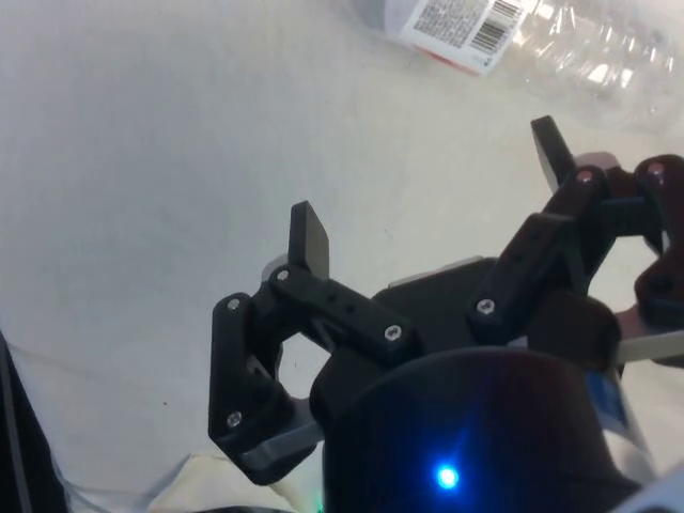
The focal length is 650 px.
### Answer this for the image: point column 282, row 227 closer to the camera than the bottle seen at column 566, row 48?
No

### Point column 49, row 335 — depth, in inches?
~20.8 in

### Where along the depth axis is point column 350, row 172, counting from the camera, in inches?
~16.7 in

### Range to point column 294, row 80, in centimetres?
~38.0 cm

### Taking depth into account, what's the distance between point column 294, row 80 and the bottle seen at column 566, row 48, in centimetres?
~15.6 cm

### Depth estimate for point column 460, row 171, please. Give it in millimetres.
~427 mm

